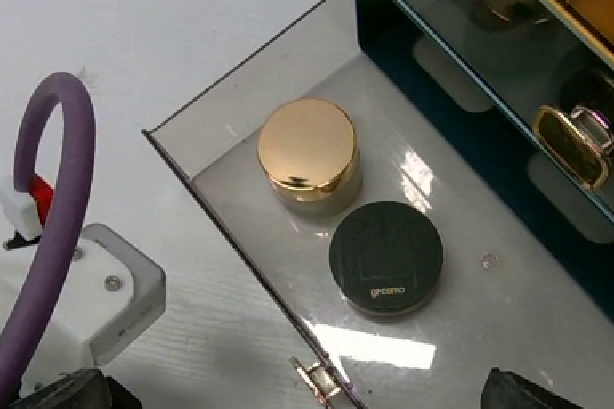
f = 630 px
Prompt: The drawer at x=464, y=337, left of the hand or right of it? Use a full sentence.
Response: Relative to my fingers, the drawer at x=464, y=337 is on my right.

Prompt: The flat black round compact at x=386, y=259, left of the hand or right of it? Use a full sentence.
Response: Relative to my fingers, the flat black round compact at x=386, y=259 is on my right.

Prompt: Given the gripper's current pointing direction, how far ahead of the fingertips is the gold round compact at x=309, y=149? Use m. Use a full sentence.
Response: Looking down the gripper's axis, the fingertips are behind the gold round compact at x=309, y=149 by 0.204 meters.

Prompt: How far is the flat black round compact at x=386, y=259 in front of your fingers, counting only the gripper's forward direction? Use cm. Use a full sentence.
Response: Along the gripper's pointing direction, the flat black round compact at x=386, y=259 lies ahead of the fingertips by 15.8 centimeters.

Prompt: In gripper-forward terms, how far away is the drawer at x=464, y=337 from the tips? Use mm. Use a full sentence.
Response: The drawer at x=464, y=337 lies ahead of the gripper tips, along the gripper axis, by 136 millimeters.

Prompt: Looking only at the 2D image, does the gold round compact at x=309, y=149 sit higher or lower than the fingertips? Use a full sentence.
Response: The gold round compact at x=309, y=149 is higher in the 2D image.

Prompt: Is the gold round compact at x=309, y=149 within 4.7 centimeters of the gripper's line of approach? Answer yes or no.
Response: no

